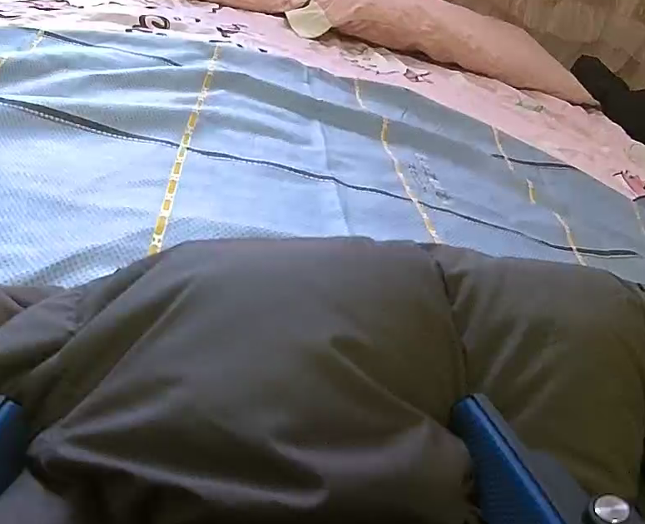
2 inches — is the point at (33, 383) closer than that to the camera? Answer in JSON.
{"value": false}
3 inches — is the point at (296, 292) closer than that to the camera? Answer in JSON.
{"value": false}
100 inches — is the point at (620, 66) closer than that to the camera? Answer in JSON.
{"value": true}
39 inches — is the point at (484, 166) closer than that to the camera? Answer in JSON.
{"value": true}
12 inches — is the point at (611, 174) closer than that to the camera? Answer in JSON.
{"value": false}
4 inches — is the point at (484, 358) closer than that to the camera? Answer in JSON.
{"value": false}
